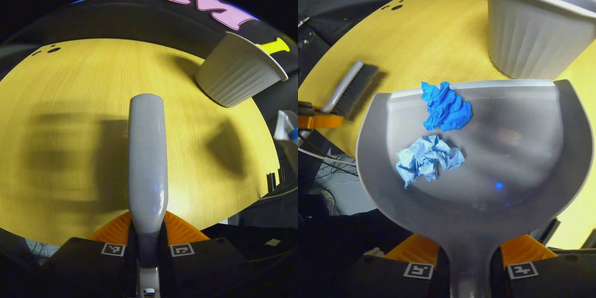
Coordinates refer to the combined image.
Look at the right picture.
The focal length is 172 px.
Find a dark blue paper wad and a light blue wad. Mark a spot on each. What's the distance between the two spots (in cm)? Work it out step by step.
Dark blue paper wad: at (446, 107), depth: about 15.1 cm
Light blue wad: at (426, 157), depth: about 14.9 cm
Offset across the image: about 5.4 cm
Depth offset = 15.1 - 14.9 = 0.2 cm
Distance = sqrt(offset across the image^2 + depth offset^2) = sqrt(5.4^2 + 0.2^2) = 5.4 cm
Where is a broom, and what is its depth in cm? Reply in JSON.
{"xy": [352, 86], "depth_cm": 17.5}
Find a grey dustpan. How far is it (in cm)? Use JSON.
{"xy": [514, 169], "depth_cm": 14.3}
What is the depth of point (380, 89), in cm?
22.5
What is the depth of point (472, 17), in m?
0.233
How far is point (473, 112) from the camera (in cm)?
15.5
